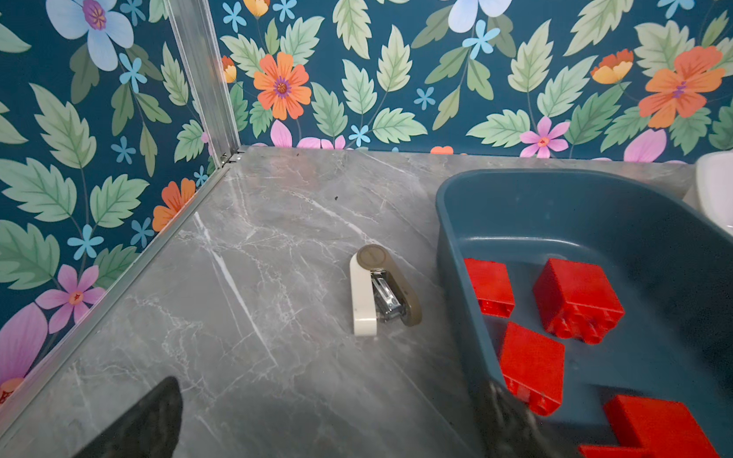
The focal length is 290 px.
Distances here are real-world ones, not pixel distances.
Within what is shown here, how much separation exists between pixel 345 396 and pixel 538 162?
389 mm

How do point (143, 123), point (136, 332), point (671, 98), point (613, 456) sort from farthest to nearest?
point (671, 98) > point (143, 123) > point (136, 332) > point (613, 456)

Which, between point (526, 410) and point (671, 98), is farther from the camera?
point (671, 98)

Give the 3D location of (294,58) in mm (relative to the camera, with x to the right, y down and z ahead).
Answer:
(-103, -225, 400)

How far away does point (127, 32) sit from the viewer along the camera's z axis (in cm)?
28.6

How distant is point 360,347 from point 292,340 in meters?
0.049

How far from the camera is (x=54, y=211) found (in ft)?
0.754

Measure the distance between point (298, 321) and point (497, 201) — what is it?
7.76 inches

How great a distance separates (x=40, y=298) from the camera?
22.2 centimetres

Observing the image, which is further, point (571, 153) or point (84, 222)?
point (571, 153)

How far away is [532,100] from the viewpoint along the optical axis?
1.343 ft

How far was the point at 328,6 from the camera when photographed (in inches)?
14.31

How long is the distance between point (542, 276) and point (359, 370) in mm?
154

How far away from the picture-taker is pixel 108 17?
0.263 m

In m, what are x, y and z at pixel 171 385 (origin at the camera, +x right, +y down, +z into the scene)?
(-0.063, 0.047, 0.089)

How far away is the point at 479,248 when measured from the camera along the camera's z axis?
0.278m

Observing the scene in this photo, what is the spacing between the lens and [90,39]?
0.815 feet

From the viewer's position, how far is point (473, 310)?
152 millimetres

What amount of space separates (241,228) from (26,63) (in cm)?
20.7

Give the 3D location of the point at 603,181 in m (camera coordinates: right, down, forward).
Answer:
(0.185, -0.035, 0.253)

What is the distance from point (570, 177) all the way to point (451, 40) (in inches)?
8.79

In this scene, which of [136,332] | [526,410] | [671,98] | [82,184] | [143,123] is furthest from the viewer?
[671,98]

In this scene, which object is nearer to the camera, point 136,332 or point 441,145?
point 136,332
